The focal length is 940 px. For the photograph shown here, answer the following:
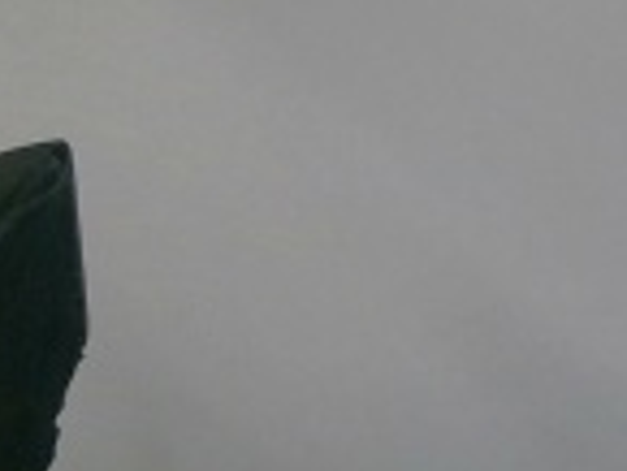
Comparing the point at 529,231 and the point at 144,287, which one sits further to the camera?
the point at 529,231

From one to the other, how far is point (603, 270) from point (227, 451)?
8.9 cm

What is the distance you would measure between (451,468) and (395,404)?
0.015 meters

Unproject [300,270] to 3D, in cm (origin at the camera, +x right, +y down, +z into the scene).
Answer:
(-0.2, 0.6, 18.5)

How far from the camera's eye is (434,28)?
240 millimetres

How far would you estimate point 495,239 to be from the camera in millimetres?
198

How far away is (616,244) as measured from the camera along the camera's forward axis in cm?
20.3

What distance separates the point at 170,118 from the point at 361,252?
0.051 meters

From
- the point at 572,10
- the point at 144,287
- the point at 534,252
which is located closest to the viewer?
the point at 144,287

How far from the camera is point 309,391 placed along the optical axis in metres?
0.169

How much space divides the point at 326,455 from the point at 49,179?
0.085 m

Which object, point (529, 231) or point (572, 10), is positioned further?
point (572, 10)

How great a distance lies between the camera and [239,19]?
0.229 meters

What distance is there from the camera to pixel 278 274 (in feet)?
0.600

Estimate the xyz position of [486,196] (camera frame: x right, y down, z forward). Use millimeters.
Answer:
(38, -9, 206)

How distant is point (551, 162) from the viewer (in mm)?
216

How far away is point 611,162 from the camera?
22.0 cm

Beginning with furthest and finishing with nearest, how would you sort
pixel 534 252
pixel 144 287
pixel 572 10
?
pixel 572 10 > pixel 534 252 > pixel 144 287

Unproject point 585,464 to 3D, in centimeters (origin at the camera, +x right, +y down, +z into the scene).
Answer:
(4.9, 4.0, 16.9)

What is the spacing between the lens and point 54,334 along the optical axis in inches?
3.72

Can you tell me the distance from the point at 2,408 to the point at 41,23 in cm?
15.1

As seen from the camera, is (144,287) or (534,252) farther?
(534,252)

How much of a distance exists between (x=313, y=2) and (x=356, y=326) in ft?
0.319
